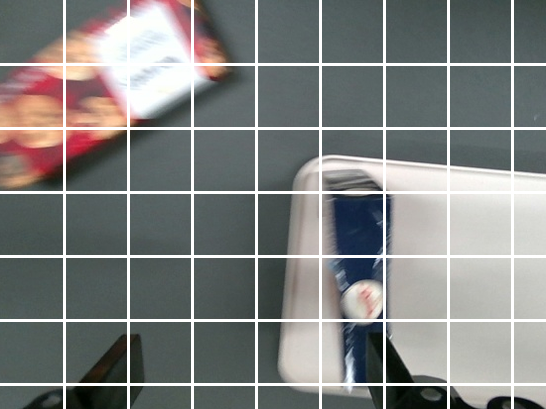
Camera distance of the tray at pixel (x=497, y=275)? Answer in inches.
14.4
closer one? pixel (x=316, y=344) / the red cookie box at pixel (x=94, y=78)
red cookie box at pixel (x=94, y=78)
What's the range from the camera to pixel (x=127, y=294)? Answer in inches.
15.9
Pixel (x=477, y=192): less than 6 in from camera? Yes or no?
No.
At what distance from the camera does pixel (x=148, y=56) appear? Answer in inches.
12.3
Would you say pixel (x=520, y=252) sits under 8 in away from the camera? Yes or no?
No.
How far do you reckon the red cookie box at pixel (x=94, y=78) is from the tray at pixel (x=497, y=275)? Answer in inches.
15.9
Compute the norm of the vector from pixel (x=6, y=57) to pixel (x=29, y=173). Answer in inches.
4.2
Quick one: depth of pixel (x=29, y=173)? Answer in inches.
13.9
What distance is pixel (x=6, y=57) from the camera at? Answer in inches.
14.0
